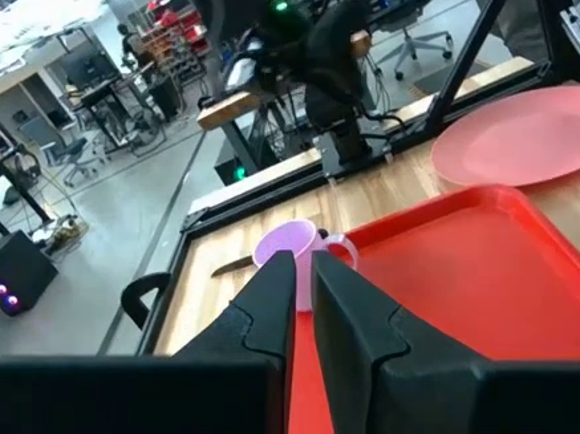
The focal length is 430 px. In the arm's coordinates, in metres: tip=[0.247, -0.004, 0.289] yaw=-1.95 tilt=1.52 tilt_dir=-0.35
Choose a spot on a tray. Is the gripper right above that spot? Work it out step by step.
Tray: pixel (470, 259)
Where the gripper would land: below the picture
Error right in the picture ≈ 0.104 m
Error up in the picture ≈ 0.326 m
Picture right, in the arm's axes = (cos(yaw), sin(yaw)) = (cos(-1.95), sin(-1.95)) = (-0.370, -0.929)
Picture up, in the arm's axes = (-sin(yaw), cos(yaw)) = (0.929, -0.370)
Move = error right × picture right + error up × picture up = 0.104 × (-0.370, -0.929) + 0.326 × (0.929, -0.370) = (0.264, -0.217) m
New position = tip + move = (0.247, -0.004) + (0.264, -0.217) = (0.511, -0.221) m
Length of the move = √(0.264² + (-0.217)²) = 0.342 m
Lined up (within 0.02 m)? 0.342 ≥ 0.02, so no
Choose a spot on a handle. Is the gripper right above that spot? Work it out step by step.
Handle: pixel (337, 239)
Where the gripper would land: below the picture
Error right in the picture ≈ -0.024 m
Error up in the picture ≈ 0.371 m
Picture right, in the arm's axes = (cos(yaw), sin(yaw)) = (cos(-1.95), sin(-1.95)) = (-0.370, -0.929)
Picture up, in the arm's axes = (-sin(yaw), cos(yaw)) = (0.929, -0.370)
Move = error right × picture right + error up × picture up = -0.024 × (-0.370, -0.929) + 0.371 × (0.929, -0.370) = (0.354, -0.115) m
New position = tip + move = (0.247, -0.004) + (0.354, -0.115) = (0.601, -0.119) m
Length of the move = √(0.354² + (-0.115)²) = 0.372 m
Lined up (within 0.02 m)? 0.372 ≥ 0.02, so no
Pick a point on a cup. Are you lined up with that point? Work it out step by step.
Cup: pixel (296, 236)
Where the gripper would land: below the picture
Error right in the picture ≈ -0.070 m
Error up in the picture ≈ 0.387 m
Picture right, in the arm's axes = (cos(yaw), sin(yaw)) = (cos(-1.95), sin(-1.95)) = (-0.370, -0.929)
Picture up, in the arm's axes = (-sin(yaw), cos(yaw)) = (0.929, -0.370)
Move = error right × picture right + error up × picture up = -0.070 × (-0.370, -0.929) + 0.387 × (0.929, -0.370) = (0.385, -0.078) m
New position = tip + move = (0.247, -0.004) + (0.385, -0.078) = (0.632, -0.082) m
Length of the move = √(0.385² + (-0.078)²) = 0.393 m
Lined up (within 0.02 m)? 0.393 ≥ 0.02, so no
